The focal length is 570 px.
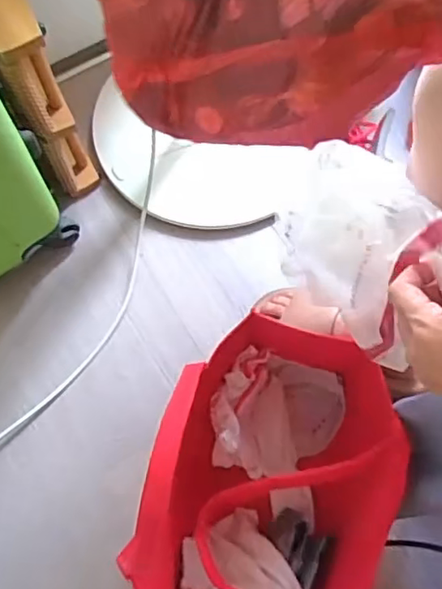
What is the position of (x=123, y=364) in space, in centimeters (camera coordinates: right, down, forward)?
(-13.1, 9.3, 77.9)

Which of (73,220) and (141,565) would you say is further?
(73,220)

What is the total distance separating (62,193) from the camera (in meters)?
0.86

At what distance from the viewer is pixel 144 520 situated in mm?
506

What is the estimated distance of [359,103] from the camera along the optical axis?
0.26 meters

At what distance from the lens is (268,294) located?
81.8 centimetres

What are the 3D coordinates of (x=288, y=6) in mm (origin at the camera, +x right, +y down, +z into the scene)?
(28, -121, 234)

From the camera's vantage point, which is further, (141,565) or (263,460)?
(263,460)

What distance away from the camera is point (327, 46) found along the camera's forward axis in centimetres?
23.7

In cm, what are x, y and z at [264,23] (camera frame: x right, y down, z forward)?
(1.9, -11.7, 24.0)

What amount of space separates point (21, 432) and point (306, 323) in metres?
0.40

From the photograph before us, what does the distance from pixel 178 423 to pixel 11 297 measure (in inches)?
15.11

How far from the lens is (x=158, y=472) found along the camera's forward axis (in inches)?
20.48

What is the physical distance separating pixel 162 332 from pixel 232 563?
0.997ft

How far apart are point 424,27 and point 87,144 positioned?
0.71 metres

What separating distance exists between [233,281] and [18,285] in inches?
11.88

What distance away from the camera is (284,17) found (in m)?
0.24

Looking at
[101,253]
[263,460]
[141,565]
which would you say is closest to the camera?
[141,565]

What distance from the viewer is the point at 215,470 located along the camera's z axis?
0.75m

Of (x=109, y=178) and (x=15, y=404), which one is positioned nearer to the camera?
(x=15, y=404)

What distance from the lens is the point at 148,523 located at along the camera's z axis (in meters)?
0.51

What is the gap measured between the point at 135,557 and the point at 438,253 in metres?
0.34

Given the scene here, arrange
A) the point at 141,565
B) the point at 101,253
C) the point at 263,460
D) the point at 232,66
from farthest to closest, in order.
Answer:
the point at 101,253 > the point at 263,460 > the point at 141,565 > the point at 232,66
